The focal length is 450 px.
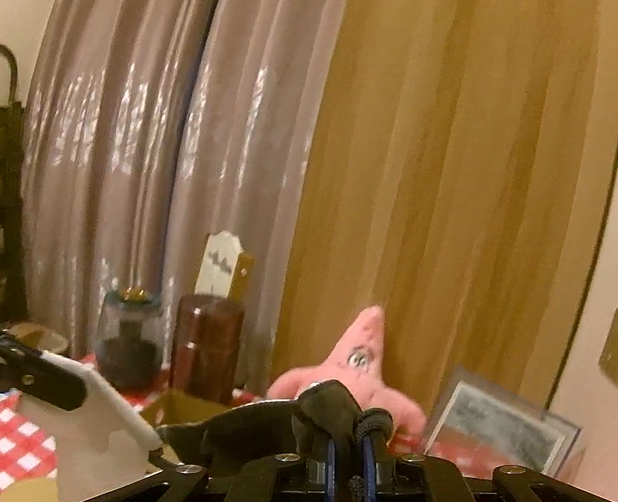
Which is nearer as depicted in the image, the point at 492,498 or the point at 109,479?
the point at 492,498

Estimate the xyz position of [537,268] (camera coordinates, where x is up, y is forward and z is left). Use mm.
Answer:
(-18, 662, -363)

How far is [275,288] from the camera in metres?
1.679

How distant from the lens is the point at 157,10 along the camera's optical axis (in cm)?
171.9

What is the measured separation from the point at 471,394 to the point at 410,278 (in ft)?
0.693

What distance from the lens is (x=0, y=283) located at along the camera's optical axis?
6.695 feet

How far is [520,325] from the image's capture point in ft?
2.217

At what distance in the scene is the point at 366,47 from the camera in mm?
705

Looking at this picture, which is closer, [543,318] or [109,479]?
[109,479]

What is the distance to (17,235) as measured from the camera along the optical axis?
2.084 metres

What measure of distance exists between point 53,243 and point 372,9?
192.3 cm

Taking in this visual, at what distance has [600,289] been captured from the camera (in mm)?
596

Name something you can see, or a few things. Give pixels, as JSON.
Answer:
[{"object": "dark fabric", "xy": [330, 400]}]

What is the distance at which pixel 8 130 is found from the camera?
198.0 centimetres

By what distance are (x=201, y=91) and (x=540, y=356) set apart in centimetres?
154.4

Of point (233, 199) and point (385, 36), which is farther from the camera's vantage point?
point (233, 199)

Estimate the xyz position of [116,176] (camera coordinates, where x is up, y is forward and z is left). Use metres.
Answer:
(0.345, 1.841, 0.833)

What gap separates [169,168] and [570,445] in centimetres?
167.9
